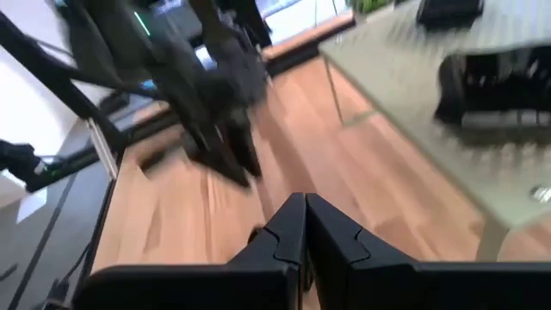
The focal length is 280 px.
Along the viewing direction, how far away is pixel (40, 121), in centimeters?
About 260.9 centimeters from the camera.
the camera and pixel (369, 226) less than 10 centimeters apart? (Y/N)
N
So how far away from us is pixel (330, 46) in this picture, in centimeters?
It's 39.0 centimeters away.
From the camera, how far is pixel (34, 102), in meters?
2.613 meters or so.
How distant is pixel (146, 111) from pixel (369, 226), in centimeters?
approx 71.0 centimeters
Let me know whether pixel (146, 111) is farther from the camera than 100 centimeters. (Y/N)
N
